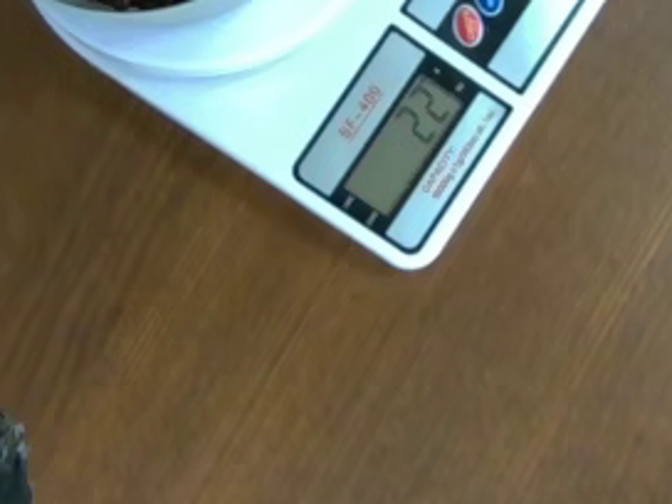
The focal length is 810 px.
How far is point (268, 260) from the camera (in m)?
0.313
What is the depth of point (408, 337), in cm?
31.0
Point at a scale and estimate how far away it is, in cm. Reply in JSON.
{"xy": [364, 85], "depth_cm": 29.9}
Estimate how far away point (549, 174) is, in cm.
31.7
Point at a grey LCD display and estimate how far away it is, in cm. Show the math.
Pixel: (423, 114)
Edges: (365, 200), (441, 90)
Size in pixels = √((441 - 365)² + (200 - 90)²) = 134 px
Actual size ≈ 5.0 cm
Distance = focal length · actual size / size in pixels = 810 · 5.0 / 134 = 30.2 cm
